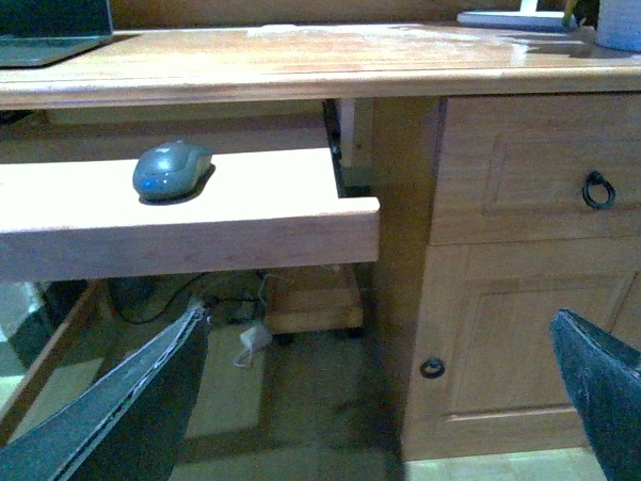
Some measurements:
From the fingertips, the nearer of the tray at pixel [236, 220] and the mouse is the tray.
